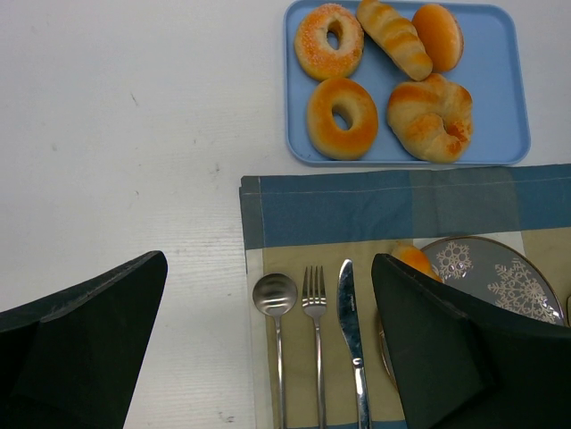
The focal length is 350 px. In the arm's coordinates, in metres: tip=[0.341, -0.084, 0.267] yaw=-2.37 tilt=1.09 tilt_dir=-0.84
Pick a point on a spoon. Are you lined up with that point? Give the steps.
Spoon: pixel (274, 294)
Where the gripper would land if lowered vertically: (259, 280)
Error right in the image ≈ 0.016 m
Error up in the image ≈ -0.015 m
Image right, in the arm's axes = (cos(yaw), sin(yaw)) = (cos(-2.37), sin(-2.37)) = (-0.717, -0.697)
Image up, in the arm's axes = (-sin(yaw), cos(yaw)) = (0.697, -0.717)
Move = error right · image right + error up · image up = 0.016 · (-0.717, -0.697) + (-0.015) · (0.697, -0.717) = (-0.022, 0.000) m
New position = tip + move = (0.341, -0.084) + (-0.022, 0.000) = (0.319, -0.084) m
Length of the move = √((-0.022)² + 0.000²) = 0.022 m
Lined up (within 0.02 m)? 0.022 ≥ 0.02, so no
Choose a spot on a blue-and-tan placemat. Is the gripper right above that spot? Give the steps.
Blue-and-tan placemat: pixel (322, 219)
Where the gripper would land if lowered vertically: (259, 280)
Error right in the image ≈ 0.071 m
Error up in the image ≈ 0.070 m
Image right, in the arm's axes = (cos(yaw), sin(yaw)) = (cos(-2.37), sin(-2.37)) = (-0.717, -0.697)
Image up, in the arm's axes = (-sin(yaw), cos(yaw)) = (0.697, -0.717)
Move = error right · image right + error up · image up = 0.071 · (-0.717, -0.697) + 0.070 · (0.697, -0.717) = (-0.002, -0.100) m
New position = tip + move = (0.341, -0.084) + (-0.002, -0.100) = (0.339, -0.184) m
Length of the move = √((-0.002)² + (-0.100)²) = 0.100 m
Lined up (within 0.02 m)? 0.100 ≥ 0.02, so no
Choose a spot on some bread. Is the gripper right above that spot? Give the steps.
Bread: pixel (391, 30)
Where the gripper would land if lowered vertically: (259, 280)
Error right in the image ≈ 0.143 m
Error up in the image ≈ 0.277 m
Image right, in the arm's axes = (cos(yaw), sin(yaw)) = (cos(-2.37), sin(-2.37)) = (-0.717, -0.697)
Image up, in the arm's axes = (-sin(yaw), cos(yaw)) = (0.697, -0.717)
Move = error right · image right + error up · image up = 0.143 · (-0.717, -0.697) + 0.277 · (0.697, -0.717) = (0.091, -0.298) m
New position = tip + move = (0.341, -0.084) + (0.091, -0.298) = (0.432, -0.382) m
Length of the move = √(0.091² + (-0.298)²) = 0.312 m
Lined up (within 0.02 m)? 0.312 ≥ 0.02, so no
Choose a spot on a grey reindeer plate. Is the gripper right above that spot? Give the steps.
Grey reindeer plate: pixel (484, 268)
Where the gripper would land if lowered vertically: (259, 280)
Error right in the image ≈ 0.259 m
Error up in the image ≈ 0.015 m
Image right, in the arm's axes = (cos(yaw), sin(yaw)) = (cos(-2.37), sin(-2.37)) = (-0.717, -0.697)
Image up, in the arm's axes = (-sin(yaw), cos(yaw)) = (0.697, -0.717)
Move = error right · image right + error up · image up = 0.259 · (-0.717, -0.697) + 0.015 · (0.697, -0.717) = (-0.175, -0.191) m
New position = tip + move = (0.341, -0.084) + (-0.175, -0.191) = (0.166, -0.275) m
Length of the move = √((-0.175)² + (-0.191)²) = 0.259 m
Lined up (within 0.02 m)? 0.259 ≥ 0.02, so no
